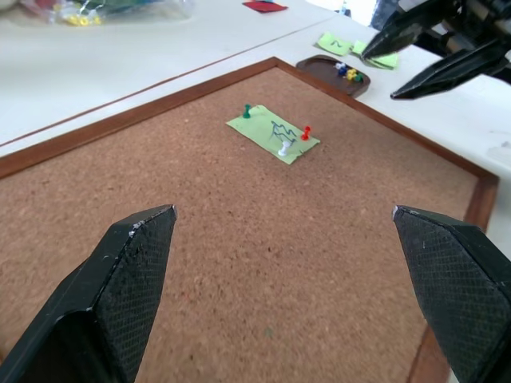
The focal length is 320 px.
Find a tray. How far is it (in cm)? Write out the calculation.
Position in the image: (334, 74)
Endpoints: (305, 59), (366, 90)
Span in pixels = √((366 − 305)² + (90 − 59)²) = 68 px
Actual span ≈ 9.2 cm
Depth = focal length × actual span ÷ span in pixels = 320 × 9.2 ÷ 68 = 43.3 cm
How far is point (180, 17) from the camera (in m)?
0.470
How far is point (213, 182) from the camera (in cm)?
23.8
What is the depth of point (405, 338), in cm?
18.3
